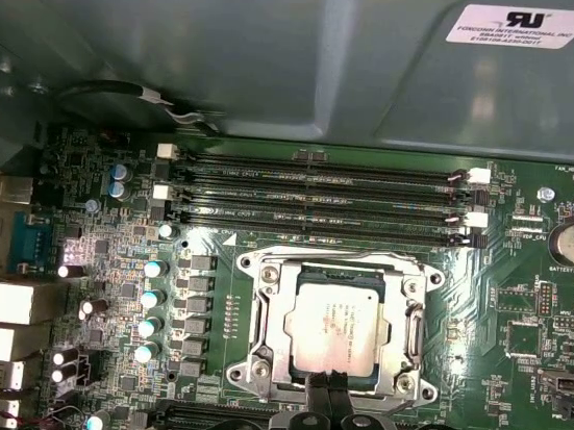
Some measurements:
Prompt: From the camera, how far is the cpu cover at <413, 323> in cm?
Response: Approx. 19.5 cm.

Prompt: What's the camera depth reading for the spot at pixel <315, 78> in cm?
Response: Approx. 14.9 cm.

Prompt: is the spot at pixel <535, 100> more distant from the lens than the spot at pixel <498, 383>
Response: No.

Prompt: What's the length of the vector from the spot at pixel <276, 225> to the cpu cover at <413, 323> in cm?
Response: Approx. 8.1 cm.

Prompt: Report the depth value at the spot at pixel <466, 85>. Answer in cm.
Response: Approx. 13.5 cm.

